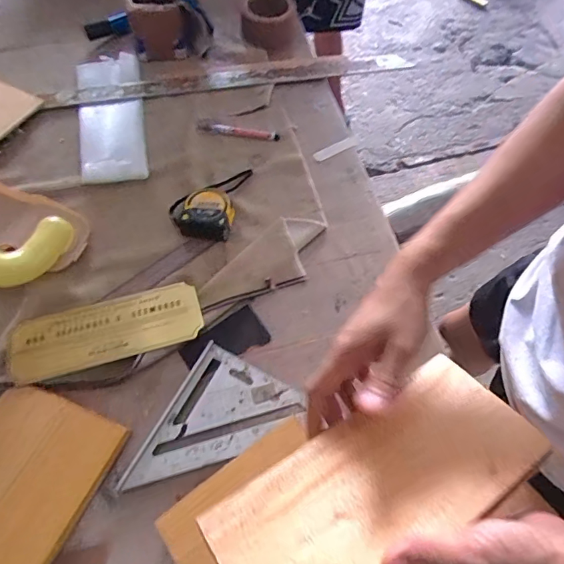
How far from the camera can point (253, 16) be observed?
80.8 cm

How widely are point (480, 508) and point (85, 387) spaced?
0.420 metres

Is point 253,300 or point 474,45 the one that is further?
point 474,45

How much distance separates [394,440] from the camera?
362mm

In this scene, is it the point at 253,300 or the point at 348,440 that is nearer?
the point at 348,440

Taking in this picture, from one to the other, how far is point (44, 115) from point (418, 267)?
65.5 cm

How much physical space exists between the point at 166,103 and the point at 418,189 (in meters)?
1.152

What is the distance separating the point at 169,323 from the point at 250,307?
0.337 feet

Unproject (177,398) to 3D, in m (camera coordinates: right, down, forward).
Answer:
(-0.121, 0.134, 0.524)

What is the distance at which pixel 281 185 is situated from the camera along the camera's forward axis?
0.682 meters

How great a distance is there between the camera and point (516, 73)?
1996 mm

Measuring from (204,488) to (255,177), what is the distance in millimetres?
434

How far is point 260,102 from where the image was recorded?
2.488 ft

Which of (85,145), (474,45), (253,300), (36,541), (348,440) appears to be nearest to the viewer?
(348,440)

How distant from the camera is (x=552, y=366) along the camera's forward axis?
0.410m

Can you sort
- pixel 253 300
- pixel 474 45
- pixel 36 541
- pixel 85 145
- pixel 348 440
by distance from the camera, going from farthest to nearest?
pixel 474 45, pixel 85 145, pixel 253 300, pixel 36 541, pixel 348 440

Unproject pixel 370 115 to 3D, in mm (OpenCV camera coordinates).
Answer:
(362, -679, 1860)

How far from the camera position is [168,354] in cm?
54.5

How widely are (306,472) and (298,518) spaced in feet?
0.110

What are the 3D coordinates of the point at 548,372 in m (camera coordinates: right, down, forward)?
(0.239, 0.081, 0.408)

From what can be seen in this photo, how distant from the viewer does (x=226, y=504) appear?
0.324 m

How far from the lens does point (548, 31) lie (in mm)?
2114

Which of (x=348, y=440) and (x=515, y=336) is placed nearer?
(x=348, y=440)
